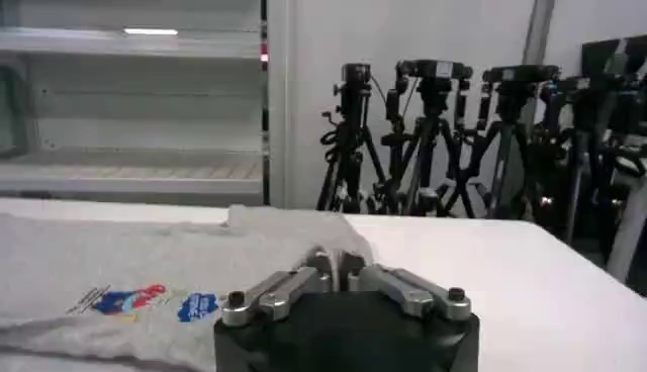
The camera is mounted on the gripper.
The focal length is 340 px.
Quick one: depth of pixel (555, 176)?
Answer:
113.2 centimeters.
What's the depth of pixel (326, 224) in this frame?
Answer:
50.7 centimeters.
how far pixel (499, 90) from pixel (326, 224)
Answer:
91.3 centimeters.
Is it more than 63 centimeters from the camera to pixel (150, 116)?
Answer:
Yep.
